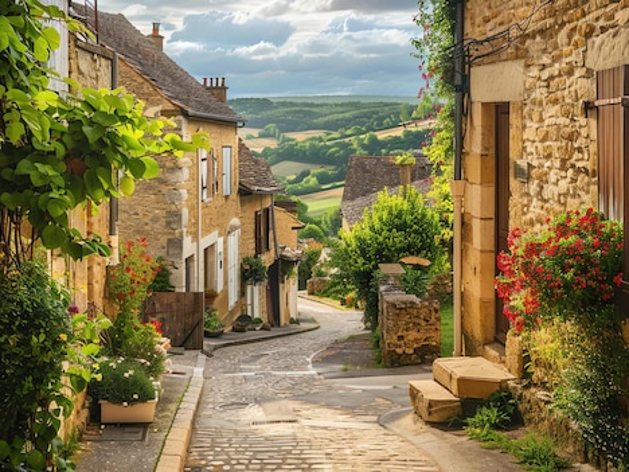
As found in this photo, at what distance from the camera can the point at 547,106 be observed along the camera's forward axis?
8.00m

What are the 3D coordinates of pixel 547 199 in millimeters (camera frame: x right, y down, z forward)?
(1929, -300, 8073)

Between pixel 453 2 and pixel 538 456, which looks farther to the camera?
pixel 453 2

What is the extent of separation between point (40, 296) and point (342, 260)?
1392 centimetres

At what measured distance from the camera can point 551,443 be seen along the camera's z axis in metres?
7.39

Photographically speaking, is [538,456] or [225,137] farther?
[225,137]

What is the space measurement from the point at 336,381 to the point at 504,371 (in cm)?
465

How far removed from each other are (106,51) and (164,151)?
5.76m

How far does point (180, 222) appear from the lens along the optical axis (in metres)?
18.3

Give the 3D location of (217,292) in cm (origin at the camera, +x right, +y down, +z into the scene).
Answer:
(-211, 122, 2119)

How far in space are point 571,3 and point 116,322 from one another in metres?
5.61

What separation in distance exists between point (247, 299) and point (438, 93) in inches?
583

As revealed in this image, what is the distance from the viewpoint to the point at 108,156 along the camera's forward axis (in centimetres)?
494

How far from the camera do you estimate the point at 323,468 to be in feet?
24.8

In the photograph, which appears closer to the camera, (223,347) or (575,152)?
(575,152)

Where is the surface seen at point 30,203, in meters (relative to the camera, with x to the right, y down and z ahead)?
(-1.43, -0.16, 4.92)

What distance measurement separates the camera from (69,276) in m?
7.40

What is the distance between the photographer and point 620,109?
633cm

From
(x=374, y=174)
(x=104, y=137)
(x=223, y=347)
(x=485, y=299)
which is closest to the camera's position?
(x=104, y=137)

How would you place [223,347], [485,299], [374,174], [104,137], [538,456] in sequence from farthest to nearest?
[374,174]
[223,347]
[485,299]
[538,456]
[104,137]

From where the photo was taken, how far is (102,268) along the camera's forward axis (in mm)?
10234

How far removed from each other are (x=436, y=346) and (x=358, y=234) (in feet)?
17.1

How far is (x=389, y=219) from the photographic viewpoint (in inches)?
764
